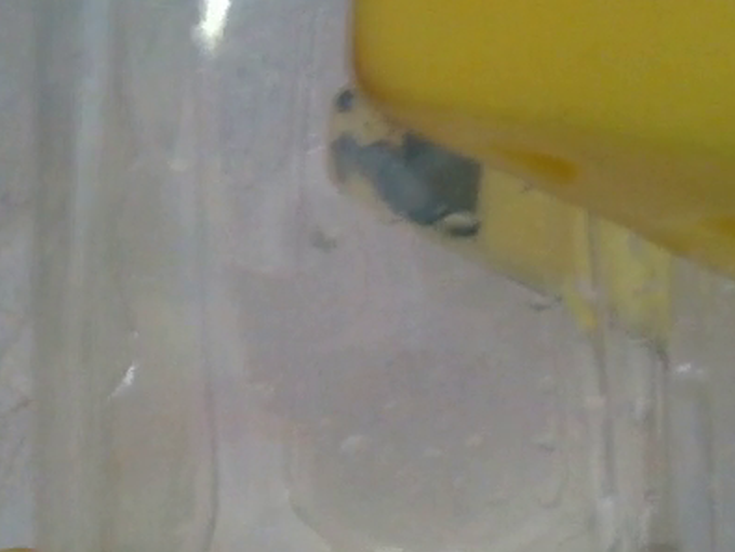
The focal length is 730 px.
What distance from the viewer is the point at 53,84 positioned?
31.7 centimetres

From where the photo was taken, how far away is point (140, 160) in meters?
0.226

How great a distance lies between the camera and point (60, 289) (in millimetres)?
298

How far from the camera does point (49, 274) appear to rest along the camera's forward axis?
0.973 ft

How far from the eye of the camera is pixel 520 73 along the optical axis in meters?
0.038

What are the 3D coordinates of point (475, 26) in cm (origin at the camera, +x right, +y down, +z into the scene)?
(0.6, -1.3, 4.0)

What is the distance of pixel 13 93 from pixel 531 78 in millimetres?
320

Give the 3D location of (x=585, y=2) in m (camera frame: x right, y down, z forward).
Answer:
(0.010, -0.013, 0.036)

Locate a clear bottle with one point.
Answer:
(386, 424)

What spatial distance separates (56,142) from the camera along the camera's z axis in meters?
0.312

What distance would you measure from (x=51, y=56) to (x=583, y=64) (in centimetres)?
33.2

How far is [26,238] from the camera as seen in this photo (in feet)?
0.968

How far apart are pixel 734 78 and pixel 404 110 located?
0.021 metres

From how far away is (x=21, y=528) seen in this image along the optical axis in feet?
0.877
